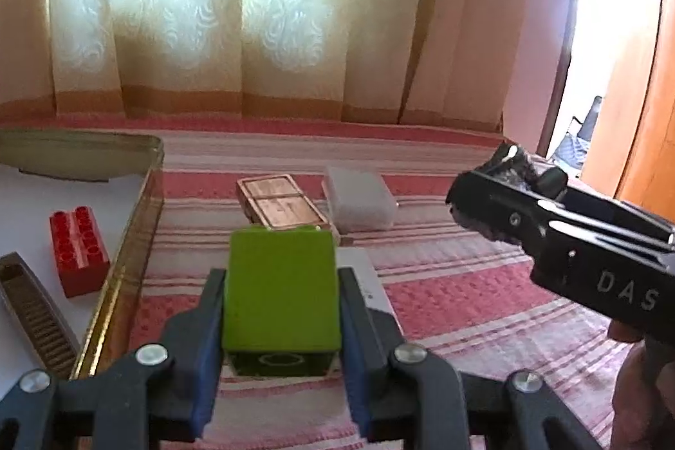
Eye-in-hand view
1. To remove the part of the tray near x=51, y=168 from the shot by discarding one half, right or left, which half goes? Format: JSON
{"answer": "left"}
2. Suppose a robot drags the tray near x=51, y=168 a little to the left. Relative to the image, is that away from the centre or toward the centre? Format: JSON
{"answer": "away from the centre"}
